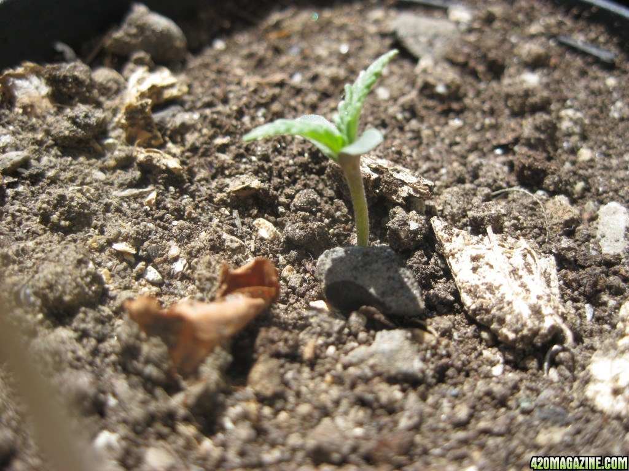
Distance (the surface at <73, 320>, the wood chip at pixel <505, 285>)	6.9 cm
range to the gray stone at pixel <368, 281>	11.5 cm
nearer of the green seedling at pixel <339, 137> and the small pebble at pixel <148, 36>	The green seedling
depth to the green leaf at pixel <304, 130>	10.4 cm
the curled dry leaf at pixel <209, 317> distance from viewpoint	10.3 cm
